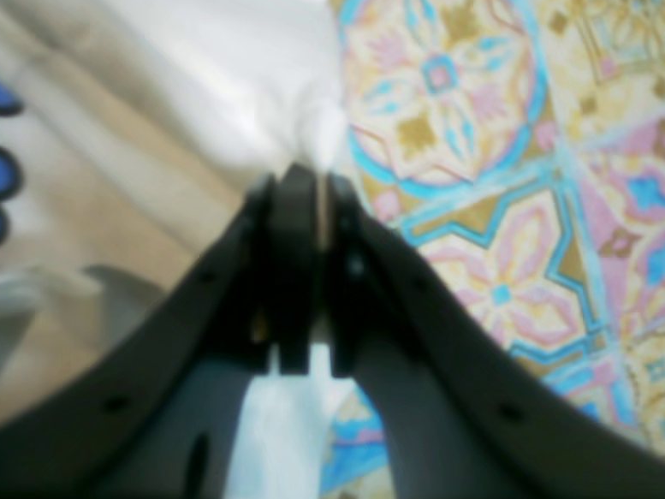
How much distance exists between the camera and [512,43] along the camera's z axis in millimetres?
189

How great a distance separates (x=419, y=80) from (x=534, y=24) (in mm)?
53

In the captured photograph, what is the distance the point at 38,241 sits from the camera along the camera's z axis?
15.4cm

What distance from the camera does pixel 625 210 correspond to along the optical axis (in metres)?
0.208

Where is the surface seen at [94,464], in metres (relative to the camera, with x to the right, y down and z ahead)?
(-0.025, 0.022, 0.048)

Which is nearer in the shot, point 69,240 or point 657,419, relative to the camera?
point 69,240

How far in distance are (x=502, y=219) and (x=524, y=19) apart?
8.0cm

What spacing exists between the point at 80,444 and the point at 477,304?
0.565ft

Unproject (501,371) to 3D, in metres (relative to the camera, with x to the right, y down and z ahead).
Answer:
(0.023, 0.017, 0.066)

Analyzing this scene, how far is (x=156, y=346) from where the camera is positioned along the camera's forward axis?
67mm

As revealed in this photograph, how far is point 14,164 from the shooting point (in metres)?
0.156

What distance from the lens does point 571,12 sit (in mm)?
192

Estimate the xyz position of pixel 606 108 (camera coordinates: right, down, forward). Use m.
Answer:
(0.114, -0.059, 0.200)

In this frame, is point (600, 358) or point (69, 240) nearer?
point (69, 240)

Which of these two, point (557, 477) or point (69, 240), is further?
point (69, 240)

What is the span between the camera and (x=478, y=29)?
0.185 m

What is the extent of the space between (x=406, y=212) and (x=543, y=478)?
0.144m

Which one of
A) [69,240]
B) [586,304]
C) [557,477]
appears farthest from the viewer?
[586,304]

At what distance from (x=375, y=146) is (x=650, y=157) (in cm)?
12.3

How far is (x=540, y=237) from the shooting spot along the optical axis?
0.661 feet

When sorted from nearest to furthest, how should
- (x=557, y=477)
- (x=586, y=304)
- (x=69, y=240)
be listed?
(x=557, y=477) → (x=69, y=240) → (x=586, y=304)

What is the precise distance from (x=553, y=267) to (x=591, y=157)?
1.92 inches

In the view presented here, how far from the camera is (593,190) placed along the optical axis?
0.204 m
